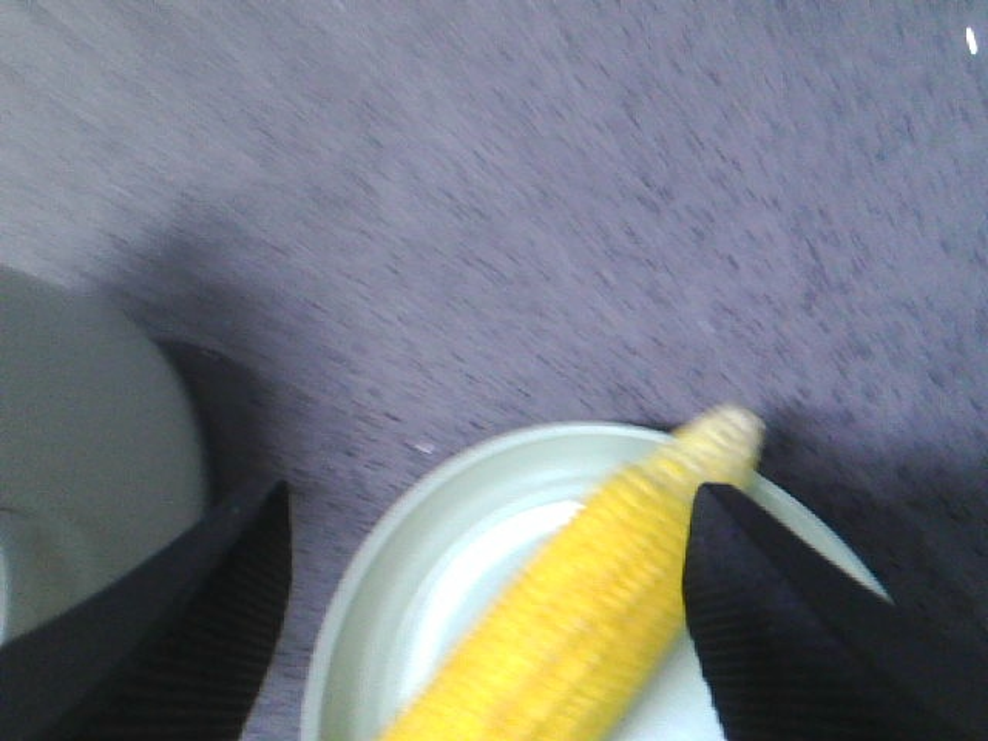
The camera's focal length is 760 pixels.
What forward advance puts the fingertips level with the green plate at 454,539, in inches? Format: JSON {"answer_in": 5.1}
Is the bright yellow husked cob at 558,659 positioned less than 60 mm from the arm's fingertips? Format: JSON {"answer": false}
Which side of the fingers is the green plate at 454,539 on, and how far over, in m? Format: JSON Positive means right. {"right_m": -0.012}
